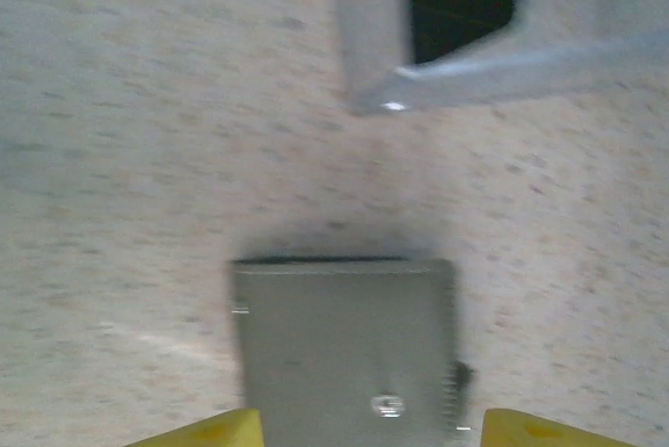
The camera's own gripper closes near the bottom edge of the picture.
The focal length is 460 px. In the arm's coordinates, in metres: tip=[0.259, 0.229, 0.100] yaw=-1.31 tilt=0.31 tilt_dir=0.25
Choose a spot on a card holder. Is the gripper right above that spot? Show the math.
Card holder: at (356, 380)
Going straight down, the gripper lands at: (369, 333)
Offset right in the image ≈ -0.005 m
Offset up in the image ≈ -0.017 m
Image right, in the arm's axes = (cos(yaw), sin(yaw)) = (cos(-1.31), sin(-1.31)) = (0.258, -0.966)
Image up, in the arm's axes = (-sin(yaw), cos(yaw)) = (0.966, 0.258)
Move = offset right * image right + offset up * image up = -0.005 * (0.258, -0.966) + (-0.017) * (0.966, 0.258) = (-0.018, 0.000) m
Target = tip + move = (0.259, 0.229) + (-0.018, 0.000) = (0.241, 0.229) m
Length of the move = sqrt((-0.018)^2 + 0.000^2) = 0.018 m
Lined up (within 0.02 m)? 0.018 < 0.02, so yes
